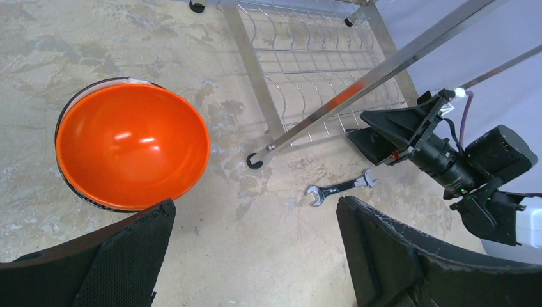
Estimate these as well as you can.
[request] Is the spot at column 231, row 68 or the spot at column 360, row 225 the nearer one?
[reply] The spot at column 360, row 225.
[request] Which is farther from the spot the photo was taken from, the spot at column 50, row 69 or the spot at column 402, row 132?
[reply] The spot at column 402, row 132.
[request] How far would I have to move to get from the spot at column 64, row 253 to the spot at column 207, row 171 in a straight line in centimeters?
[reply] About 27.9 cm.
